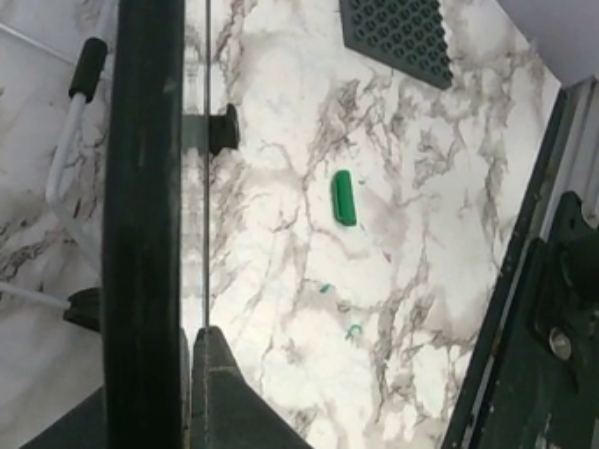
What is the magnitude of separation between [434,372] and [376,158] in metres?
0.173

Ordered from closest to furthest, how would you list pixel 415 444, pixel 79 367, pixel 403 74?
pixel 79 367, pixel 415 444, pixel 403 74

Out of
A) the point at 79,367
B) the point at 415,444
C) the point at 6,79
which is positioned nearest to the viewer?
the point at 79,367

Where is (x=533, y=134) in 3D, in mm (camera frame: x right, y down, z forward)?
(240, -93, 753)

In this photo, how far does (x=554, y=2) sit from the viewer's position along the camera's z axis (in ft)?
2.762

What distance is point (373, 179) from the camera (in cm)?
55.2

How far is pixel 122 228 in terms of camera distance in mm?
63

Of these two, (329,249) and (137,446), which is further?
(329,249)

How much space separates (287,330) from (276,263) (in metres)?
0.045

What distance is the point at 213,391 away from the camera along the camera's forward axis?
0.104 metres

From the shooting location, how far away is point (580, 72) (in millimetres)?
892

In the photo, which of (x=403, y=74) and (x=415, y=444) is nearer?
(x=415, y=444)

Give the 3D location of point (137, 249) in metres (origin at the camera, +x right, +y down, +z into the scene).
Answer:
(-0.015, 0.002, 0.063)

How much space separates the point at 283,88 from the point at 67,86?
0.581ft

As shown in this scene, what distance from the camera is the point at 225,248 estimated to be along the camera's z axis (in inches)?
16.98

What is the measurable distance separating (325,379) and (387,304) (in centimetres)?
9.0

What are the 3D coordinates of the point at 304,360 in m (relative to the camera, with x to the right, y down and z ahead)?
(0.003, 0.088, 0.444)

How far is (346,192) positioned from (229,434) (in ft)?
1.415

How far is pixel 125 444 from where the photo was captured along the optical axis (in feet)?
0.217

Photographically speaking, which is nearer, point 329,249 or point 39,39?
point 39,39

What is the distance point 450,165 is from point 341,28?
0.154 m

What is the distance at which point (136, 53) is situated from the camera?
69 millimetres

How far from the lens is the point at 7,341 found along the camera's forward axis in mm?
321
